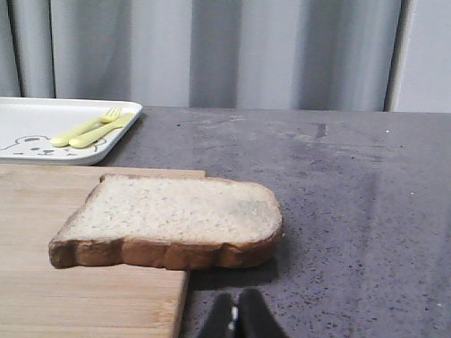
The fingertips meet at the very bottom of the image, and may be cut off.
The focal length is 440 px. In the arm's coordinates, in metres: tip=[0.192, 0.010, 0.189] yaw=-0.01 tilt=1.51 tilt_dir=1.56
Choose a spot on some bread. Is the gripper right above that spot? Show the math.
Bread: at (174, 223)
Going straight down, the gripper lands: below the image
Error right in the image: about -0.043 m
Error up in the image: about 0.157 m
Image right, in the arm's axes = (cos(yaw), sin(yaw)) = (cos(-0.01), sin(-0.01)) = (1.000, -0.010)
Image up, in the arm's axes = (-sin(yaw), cos(yaw)) = (0.010, 1.000)
Move = error right * image right + error up * image up = -0.043 * (1.000, -0.010) + 0.157 * (0.010, 1.000) = (-0.041, 0.157) m
Target = tip + move = (0.192, 0.010) + (-0.041, 0.157) = (0.151, 0.167) m
Distance to move = sqrt((-0.041)^2 + 0.157^2) = 0.162 m
Lined up (within 0.02 m)? 0.162 >= 0.02, so no
